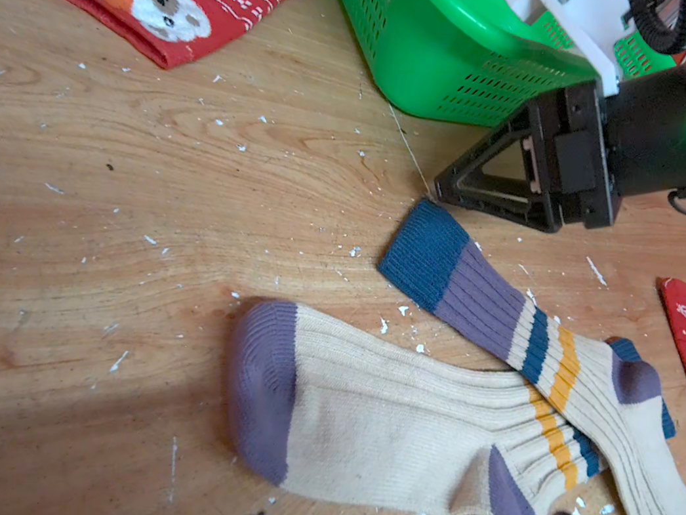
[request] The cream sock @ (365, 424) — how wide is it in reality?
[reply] The cream sock @ (365, 424): about 2.9in.
